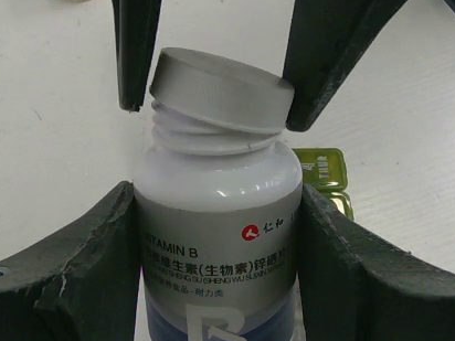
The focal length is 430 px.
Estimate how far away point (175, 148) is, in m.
0.112
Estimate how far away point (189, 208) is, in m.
0.108
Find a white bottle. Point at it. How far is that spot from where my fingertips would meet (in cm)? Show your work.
Where the fingertips would meet: pixel (222, 194), depth ~ 14.9 cm
White bottle: pixel (218, 179), depth ~ 10.9 cm
Forward = object depth - fingertip depth = 10.9 - 14.9 = -4.0 cm
Right of the fingertips ~ -0.1 cm
Down from the fingertips ~ -0.9 cm
Straight-line distance = sqrt(forward**2 + right**2 + down**2) = sqrt((-4.0)**2 + (-0.1)**2 + (-0.9)**2) = 4.1 cm
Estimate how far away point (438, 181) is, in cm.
29.0
